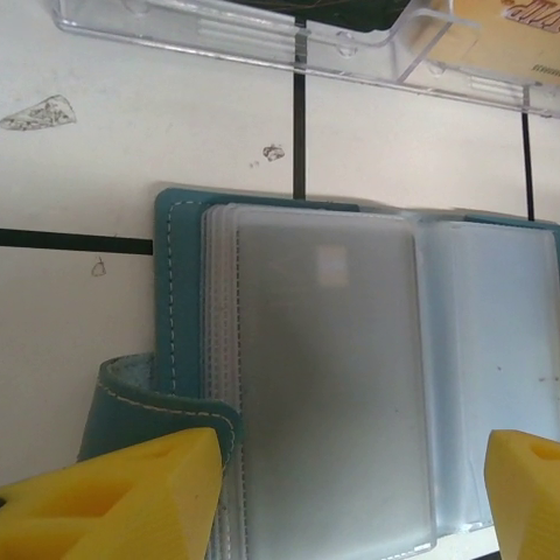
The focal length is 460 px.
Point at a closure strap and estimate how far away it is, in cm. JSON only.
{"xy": [152, 411], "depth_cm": 9.0}
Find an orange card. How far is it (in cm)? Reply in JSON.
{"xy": [547, 23], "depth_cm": 15.8}
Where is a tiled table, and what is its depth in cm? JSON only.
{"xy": [128, 175], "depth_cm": 11.4}
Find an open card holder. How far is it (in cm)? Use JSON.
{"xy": [327, 351], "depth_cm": 12.3}
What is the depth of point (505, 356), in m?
0.152
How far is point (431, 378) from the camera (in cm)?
13.8
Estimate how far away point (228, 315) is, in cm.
11.2
